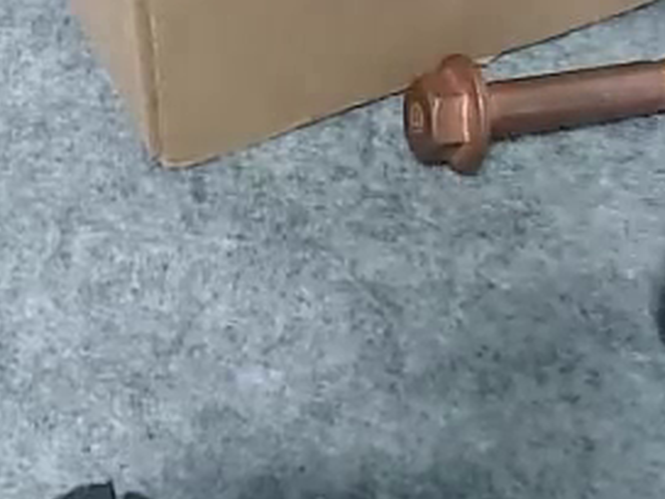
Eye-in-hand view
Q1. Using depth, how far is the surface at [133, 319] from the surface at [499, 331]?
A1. approx. 63 mm

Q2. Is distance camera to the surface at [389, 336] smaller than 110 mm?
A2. no

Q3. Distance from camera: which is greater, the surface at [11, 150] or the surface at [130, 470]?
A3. the surface at [11, 150]

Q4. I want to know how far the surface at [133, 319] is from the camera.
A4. approx. 189 mm

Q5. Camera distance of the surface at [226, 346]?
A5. approx. 188 mm

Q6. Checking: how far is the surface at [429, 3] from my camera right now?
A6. approx. 198 mm

